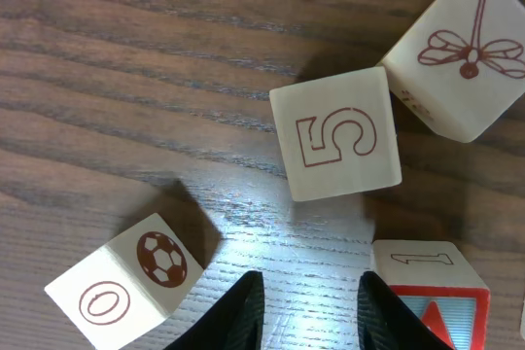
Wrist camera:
Which direction along the image's vertical axis must the gripper shift to point at the dragonfly cube @ 472,59? Return JSON.
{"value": "up"}
What's the left-right and up-down distance between where the gripper is pointing and the football cube @ 125,282? Report lengths in cm. Return JSON. Count right and down as positive.
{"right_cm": -5.4, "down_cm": -0.2}
Do I correct left or right to get aligned with the dragonfly cube @ 472,59? Return JSON.
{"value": "right"}
How far forward along the tool axis does the dragonfly cube @ 472,59 sit relative to the gripper's fingertips? Report lengths in cm. Return JSON.
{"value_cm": 0.7}
